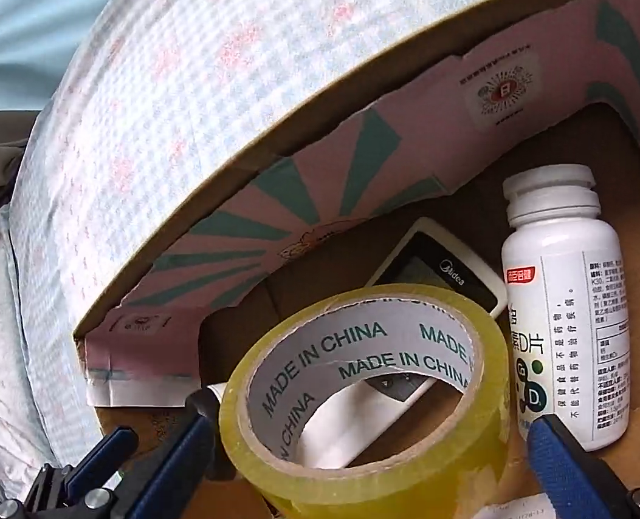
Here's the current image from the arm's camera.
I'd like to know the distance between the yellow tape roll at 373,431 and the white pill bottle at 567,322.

approximately 0.107 m

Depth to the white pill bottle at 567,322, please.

approximately 0.100 m

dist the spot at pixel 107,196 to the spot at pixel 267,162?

approximately 0.312 m

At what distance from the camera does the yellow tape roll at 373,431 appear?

approximately 0.164 m

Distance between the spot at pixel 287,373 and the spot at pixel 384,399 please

approximately 0.053 m

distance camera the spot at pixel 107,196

approximately 0.344 m

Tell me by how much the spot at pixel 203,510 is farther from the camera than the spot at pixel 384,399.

approximately 0.025 m

